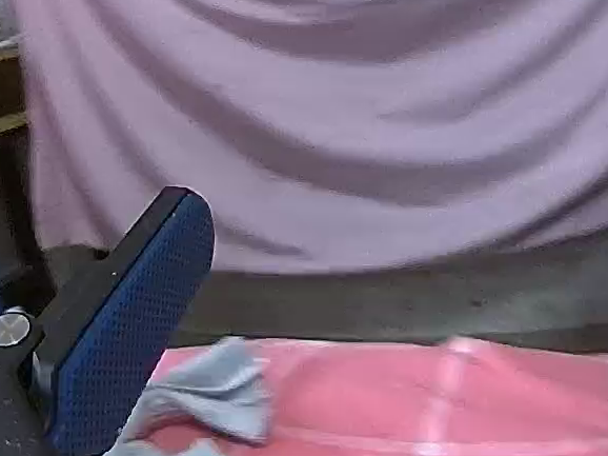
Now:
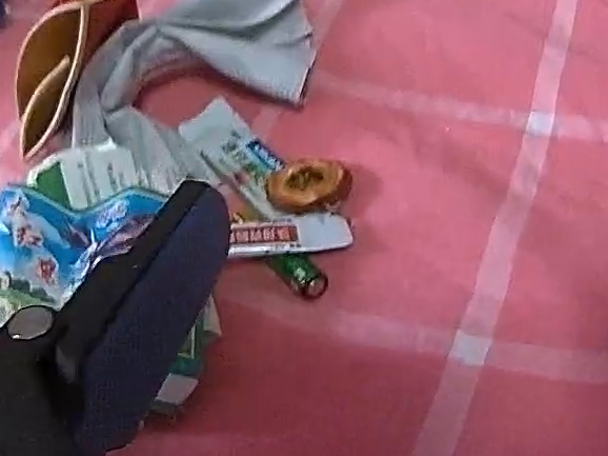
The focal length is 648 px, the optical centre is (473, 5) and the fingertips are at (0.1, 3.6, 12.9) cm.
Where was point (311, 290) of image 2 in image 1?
out of view
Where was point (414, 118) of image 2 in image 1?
[341, 450]
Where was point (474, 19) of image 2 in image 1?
[384, 384]
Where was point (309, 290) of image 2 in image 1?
out of view
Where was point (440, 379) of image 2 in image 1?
out of view
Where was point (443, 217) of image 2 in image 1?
out of view
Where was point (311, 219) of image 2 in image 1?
out of view
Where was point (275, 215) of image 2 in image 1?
out of view
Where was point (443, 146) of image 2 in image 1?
out of view
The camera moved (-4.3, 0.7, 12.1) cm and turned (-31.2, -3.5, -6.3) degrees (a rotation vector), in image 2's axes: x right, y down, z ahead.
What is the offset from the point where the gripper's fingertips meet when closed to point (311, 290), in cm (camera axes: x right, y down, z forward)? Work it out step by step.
Match in image 1: out of view, so can't triangulate
Depth by eye ≈ 17.0 cm
Right of the camera ≈ -4.7 cm
Down from the camera ≈ 8.2 cm
Offset = (right, down, depth) - fingertips = (-4.7, 8.2, 17.0) - (0.1, 3.6, 12.9) = (-4.8, 4.6, 4.1) cm
If I closed now, would that point be between the fingertips? no
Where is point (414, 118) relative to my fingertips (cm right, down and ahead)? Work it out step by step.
Match in image 1: (341, 450)
Lens distortion: too large to triangulate
Depth by eye ≈ 24.0 cm
Right of the camera = (x - centre x) · depth / focal length = (414 - 473) · 24.0 / 648 = -2.2 cm
Down from the camera = (y - centre y) · depth / focal length = (118 - 5) · 24.0 / 648 = 4.2 cm
Offset = (right, down, depth) - fingertips = (-2.2, 4.2, 24.0) - (0.1, 3.6, 12.9) = (-2.3, 0.6, 11.1) cm
If I closed now, would that point be between the fingertips? no
